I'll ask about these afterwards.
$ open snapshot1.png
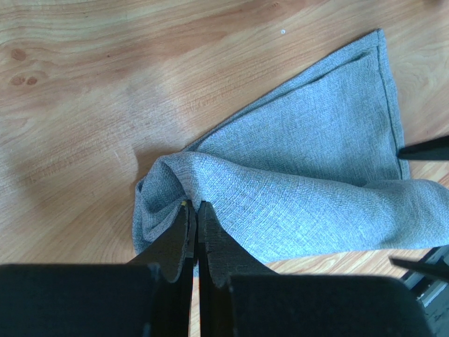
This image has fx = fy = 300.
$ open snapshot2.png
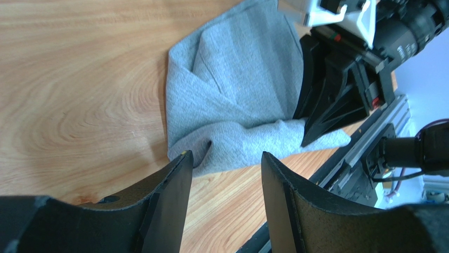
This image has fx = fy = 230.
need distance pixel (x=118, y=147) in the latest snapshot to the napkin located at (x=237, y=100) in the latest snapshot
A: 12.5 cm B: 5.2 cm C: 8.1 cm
A: 12.5 cm
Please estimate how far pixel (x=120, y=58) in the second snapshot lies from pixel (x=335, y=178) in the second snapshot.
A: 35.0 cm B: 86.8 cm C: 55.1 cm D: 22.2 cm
A: 35.0 cm
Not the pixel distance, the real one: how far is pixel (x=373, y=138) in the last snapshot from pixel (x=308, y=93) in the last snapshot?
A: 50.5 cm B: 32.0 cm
B: 32.0 cm
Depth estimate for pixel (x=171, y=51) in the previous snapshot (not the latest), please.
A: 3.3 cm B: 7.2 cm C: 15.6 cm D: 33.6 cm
C: 15.6 cm
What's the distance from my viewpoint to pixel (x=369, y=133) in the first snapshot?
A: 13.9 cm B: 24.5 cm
B: 24.5 cm
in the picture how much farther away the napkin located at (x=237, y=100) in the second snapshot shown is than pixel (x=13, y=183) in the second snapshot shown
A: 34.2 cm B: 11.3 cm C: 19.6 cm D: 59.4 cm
B: 11.3 cm
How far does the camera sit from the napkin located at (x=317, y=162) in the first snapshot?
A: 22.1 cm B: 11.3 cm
A: 22.1 cm
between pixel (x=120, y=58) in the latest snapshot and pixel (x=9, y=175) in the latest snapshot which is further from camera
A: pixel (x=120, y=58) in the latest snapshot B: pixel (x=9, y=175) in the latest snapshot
A: pixel (x=120, y=58) in the latest snapshot
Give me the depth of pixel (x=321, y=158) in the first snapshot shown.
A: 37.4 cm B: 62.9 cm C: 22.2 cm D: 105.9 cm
C: 22.2 cm
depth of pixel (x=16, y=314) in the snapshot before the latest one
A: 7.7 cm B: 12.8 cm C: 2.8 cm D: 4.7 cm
C: 2.8 cm
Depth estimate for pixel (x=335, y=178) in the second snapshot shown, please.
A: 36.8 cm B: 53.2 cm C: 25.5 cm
A: 36.8 cm
